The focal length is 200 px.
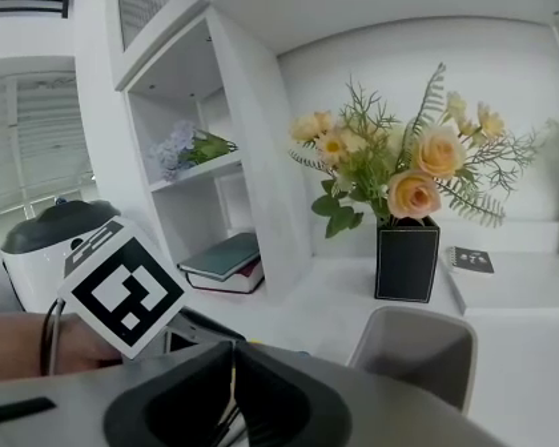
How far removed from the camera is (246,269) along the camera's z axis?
0.364 m

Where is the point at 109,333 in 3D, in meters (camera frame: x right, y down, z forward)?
(-0.098, 0.065, 0.082)

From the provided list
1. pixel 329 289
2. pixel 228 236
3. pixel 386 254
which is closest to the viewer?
pixel 386 254

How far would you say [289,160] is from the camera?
0.411 meters

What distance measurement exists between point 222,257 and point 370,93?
466mm

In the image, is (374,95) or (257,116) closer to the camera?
(257,116)

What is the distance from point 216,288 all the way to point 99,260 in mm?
323

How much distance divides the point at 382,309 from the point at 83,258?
9.30 inches

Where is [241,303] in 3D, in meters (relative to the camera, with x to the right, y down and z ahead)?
(-0.067, 0.149, 0.348)

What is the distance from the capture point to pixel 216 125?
54.7 centimetres

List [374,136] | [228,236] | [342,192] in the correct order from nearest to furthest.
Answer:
[374,136]
[342,192]
[228,236]

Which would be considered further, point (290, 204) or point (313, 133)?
point (290, 204)

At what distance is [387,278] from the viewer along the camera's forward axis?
11.79 inches

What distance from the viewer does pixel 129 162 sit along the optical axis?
0.774m

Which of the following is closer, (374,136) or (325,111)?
(374,136)

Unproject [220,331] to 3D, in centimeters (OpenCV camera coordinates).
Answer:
(-5.8, 11.3, 18.5)

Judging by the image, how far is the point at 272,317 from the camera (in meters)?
0.309

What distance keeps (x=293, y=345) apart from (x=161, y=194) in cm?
41.4

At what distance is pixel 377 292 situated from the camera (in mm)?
313

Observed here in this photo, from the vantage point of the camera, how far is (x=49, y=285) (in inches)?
14.51

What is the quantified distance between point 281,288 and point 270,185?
181 mm

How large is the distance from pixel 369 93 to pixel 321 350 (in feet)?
1.580

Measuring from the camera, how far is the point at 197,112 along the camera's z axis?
0.530 metres
